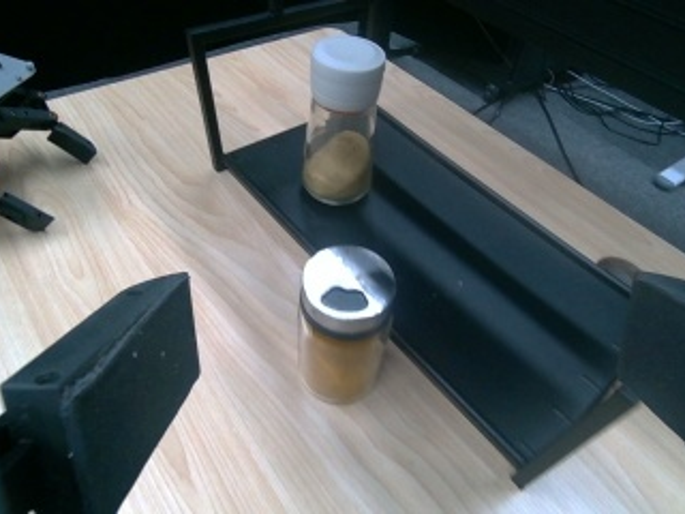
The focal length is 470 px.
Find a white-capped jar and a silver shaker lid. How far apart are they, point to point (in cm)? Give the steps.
White-capped jar: at (341, 118), depth ≈ 37.4 cm
Silver shaker lid: at (347, 275), depth ≈ 27.2 cm
Difference across the image ≈ 12.2 cm
Depth difference = 37.4 − 27.2 = 10.2 cm
Straight-line distance = √(difference across the image² + depth difference²) = √(12.2² + 10.2²) = 15.9 cm
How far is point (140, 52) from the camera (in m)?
0.60
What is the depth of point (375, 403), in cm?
32.4
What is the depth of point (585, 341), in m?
0.37
